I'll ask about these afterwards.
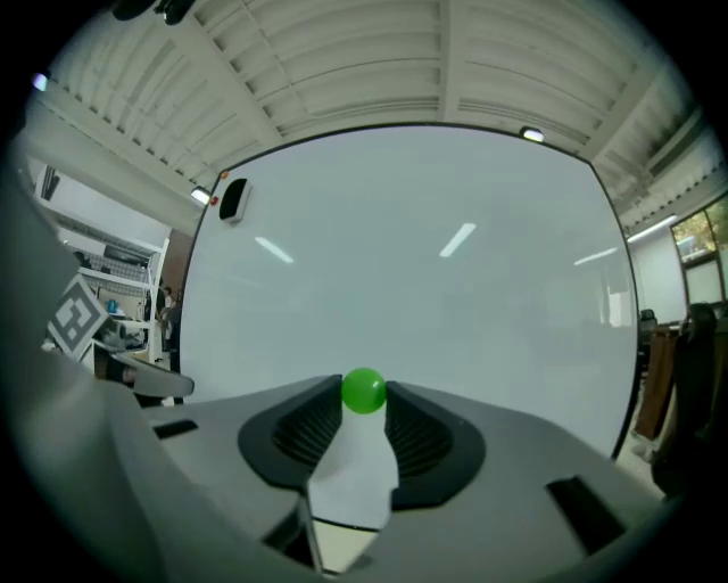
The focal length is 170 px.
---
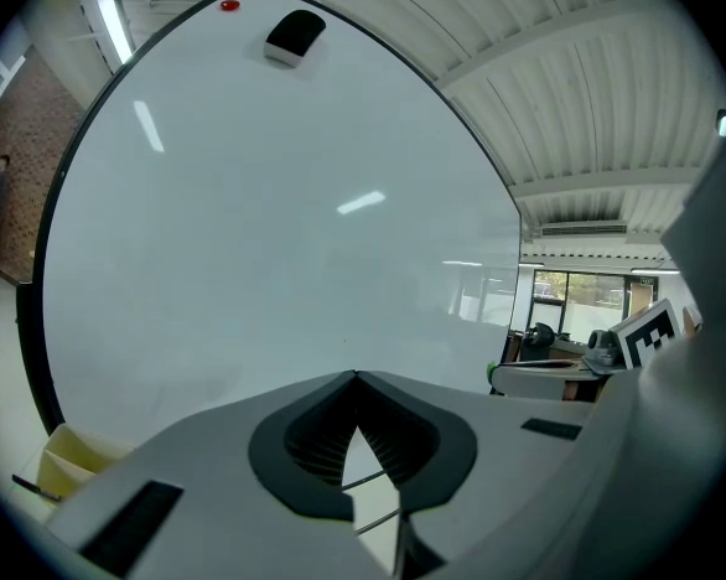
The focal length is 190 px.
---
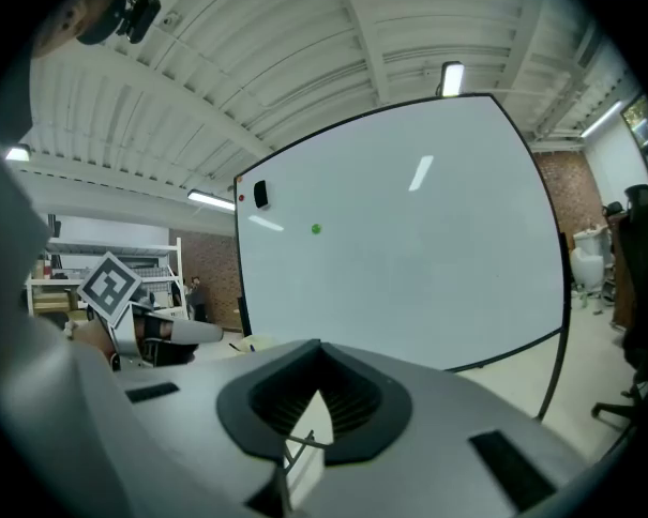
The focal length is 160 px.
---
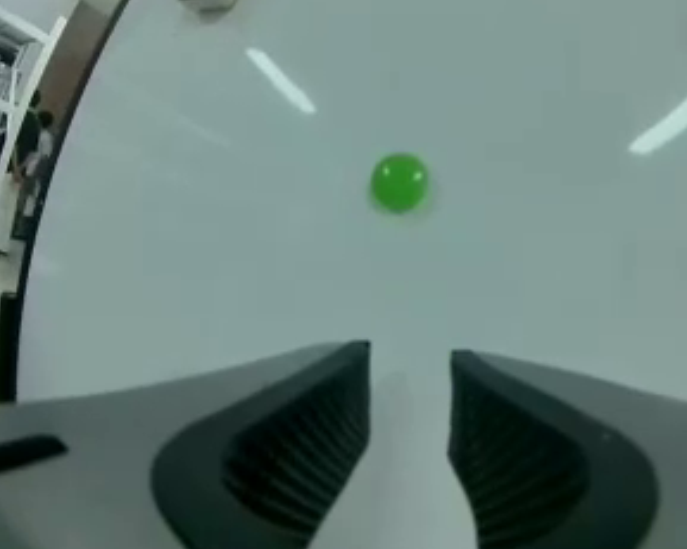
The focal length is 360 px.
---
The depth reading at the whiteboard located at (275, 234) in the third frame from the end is seven inches.
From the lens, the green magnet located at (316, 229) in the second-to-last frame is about twenty-one inches away.
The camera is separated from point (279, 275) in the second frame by seven inches.
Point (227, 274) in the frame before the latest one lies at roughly one hundred thirty-six inches from the camera.
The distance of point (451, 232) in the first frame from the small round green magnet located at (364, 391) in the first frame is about ten inches.
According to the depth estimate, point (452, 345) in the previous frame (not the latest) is fifteen inches from the camera.
